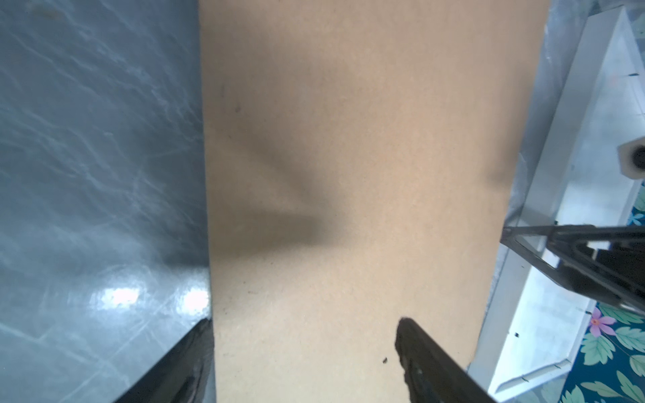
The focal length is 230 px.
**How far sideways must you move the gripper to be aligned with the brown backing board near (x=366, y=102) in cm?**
3 cm right or so.

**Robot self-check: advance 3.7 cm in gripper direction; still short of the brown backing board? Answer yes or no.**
Yes.

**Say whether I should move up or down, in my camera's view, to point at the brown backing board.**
Up, in its own frame.

